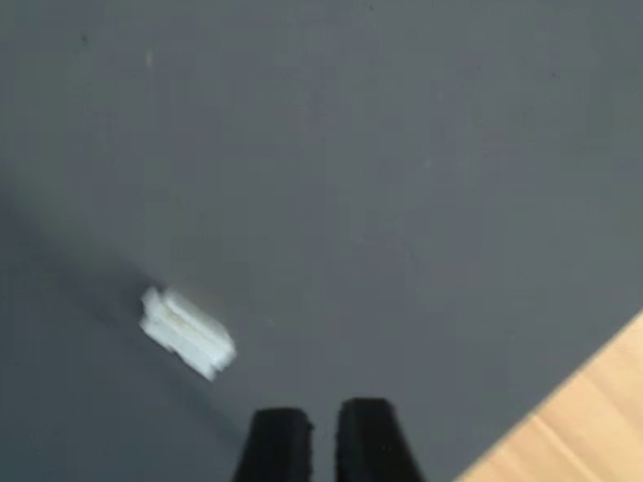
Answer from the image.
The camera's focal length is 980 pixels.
So how far is the spot at pixel <307, 378> from the spot at pixel <533, 377> (centimetres)? Digits only.
7
Depth of the spot at pixel <252, 202> from the viewer (centimetres)? Digits only.
30
Taking depth into account, what's the distance between the spot at pixel <604, 189> and the spot at pixel <367, 111> (centimetres)? Digits only.
8
